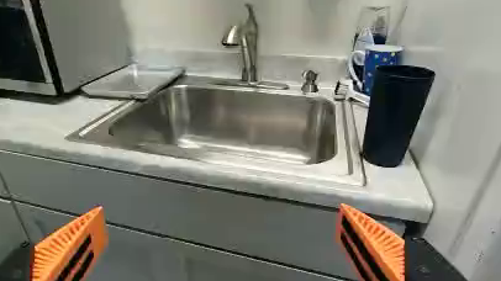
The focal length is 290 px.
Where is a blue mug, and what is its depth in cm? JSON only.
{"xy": [378, 54], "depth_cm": 75.0}
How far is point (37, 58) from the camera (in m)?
0.79
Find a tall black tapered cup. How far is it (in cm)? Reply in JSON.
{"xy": [400, 90], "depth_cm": 45.8}
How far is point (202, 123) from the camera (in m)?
1.00
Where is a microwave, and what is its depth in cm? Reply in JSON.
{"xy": [52, 35], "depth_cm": 77.0}
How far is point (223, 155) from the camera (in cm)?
59.3
